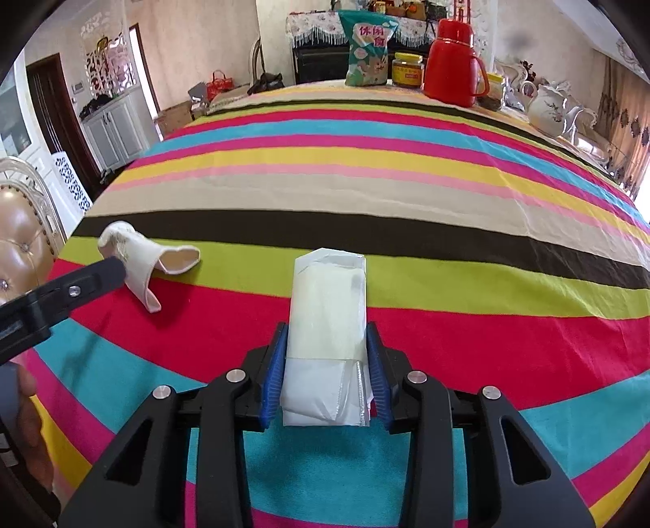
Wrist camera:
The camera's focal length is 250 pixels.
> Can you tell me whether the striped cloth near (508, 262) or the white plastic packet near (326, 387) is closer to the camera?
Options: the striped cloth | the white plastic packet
the white plastic packet
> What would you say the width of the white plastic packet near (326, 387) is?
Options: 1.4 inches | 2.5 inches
1.4 inches
